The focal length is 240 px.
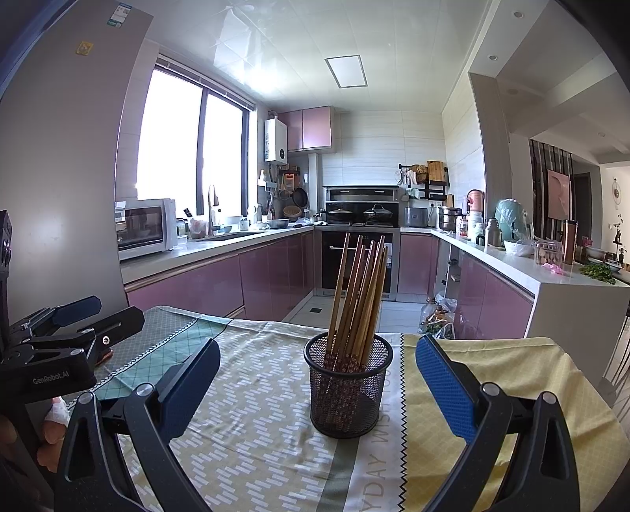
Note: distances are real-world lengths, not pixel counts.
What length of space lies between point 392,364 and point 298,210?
2.758m

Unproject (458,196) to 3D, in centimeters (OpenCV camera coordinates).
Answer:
(149.8, -80.0, 213.1)

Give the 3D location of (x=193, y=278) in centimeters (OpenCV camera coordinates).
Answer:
(-52.7, 2.6, 95.1)

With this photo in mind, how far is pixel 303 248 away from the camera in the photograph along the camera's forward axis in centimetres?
239.0

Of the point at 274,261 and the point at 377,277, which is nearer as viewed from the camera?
the point at 377,277

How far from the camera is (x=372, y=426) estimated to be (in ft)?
0.742

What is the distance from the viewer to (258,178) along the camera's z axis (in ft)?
7.927

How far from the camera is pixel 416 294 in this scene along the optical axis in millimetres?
2419

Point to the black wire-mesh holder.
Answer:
(348, 388)

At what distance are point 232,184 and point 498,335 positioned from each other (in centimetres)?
250.1

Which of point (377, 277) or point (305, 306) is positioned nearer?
point (377, 277)

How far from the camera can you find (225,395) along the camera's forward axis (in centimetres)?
27.9

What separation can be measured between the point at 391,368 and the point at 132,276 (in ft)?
2.672

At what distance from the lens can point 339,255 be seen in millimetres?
2546

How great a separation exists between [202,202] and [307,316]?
1.392 metres

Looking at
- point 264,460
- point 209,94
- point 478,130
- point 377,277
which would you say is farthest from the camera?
point 209,94

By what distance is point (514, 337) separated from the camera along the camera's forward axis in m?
0.551

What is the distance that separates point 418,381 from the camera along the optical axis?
297mm
